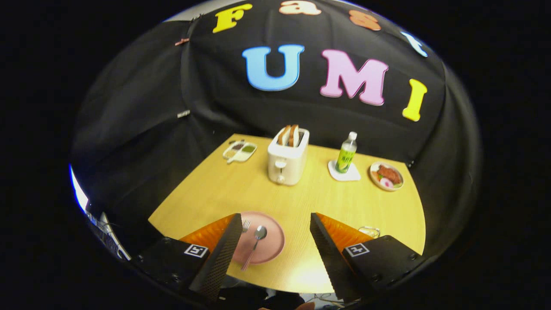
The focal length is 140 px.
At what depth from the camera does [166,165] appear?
0.792 m

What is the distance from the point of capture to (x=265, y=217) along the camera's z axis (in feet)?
1.327

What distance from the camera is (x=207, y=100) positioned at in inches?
33.01

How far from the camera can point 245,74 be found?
66.7 centimetres

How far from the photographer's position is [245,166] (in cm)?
66.1

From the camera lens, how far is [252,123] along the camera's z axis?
87.7cm

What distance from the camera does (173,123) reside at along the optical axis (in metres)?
0.780

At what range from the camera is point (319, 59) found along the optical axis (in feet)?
1.670

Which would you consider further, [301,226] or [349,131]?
[349,131]

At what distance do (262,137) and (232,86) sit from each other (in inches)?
16.85

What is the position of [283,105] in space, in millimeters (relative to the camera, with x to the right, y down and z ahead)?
(44, -313, 741)

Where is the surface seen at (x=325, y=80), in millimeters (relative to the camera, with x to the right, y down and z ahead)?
(243, -428, 577)

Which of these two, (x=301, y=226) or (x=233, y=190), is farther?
(x=233, y=190)

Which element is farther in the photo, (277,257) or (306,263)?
(277,257)

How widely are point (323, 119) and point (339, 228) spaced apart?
2.352 ft

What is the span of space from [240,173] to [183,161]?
63.4cm

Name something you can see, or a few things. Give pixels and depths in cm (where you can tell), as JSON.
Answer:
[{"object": "wooden table", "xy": [310, 202], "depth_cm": 46.2}, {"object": "wire cutlery holder", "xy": [369, 231]}, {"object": "round pink plate", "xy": [271, 248], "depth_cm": 31.3}]

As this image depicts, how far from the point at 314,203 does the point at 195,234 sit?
1.447ft
